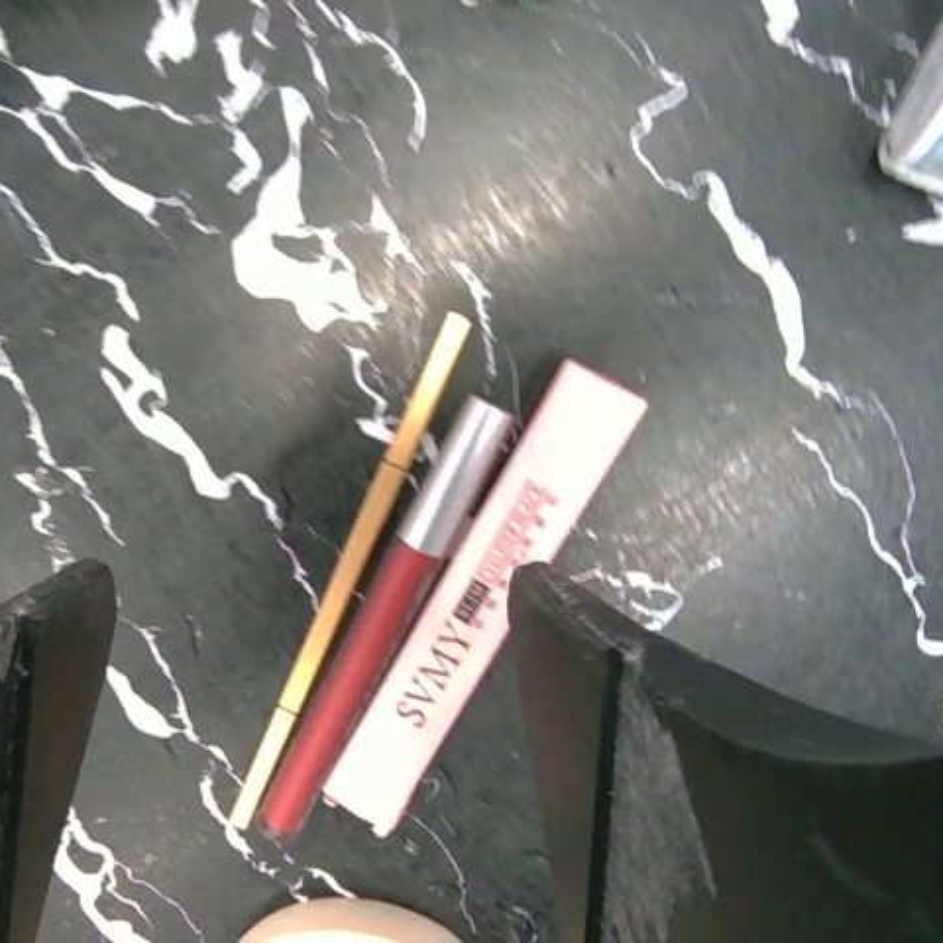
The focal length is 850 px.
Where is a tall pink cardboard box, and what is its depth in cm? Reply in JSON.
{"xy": [590, 413], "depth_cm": 19.6}
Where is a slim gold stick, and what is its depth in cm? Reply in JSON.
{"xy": [450, 342], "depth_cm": 20.6}
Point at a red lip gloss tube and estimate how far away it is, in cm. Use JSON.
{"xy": [474, 443], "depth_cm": 20.3}
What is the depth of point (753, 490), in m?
0.208
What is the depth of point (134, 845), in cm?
25.3
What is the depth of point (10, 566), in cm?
24.0
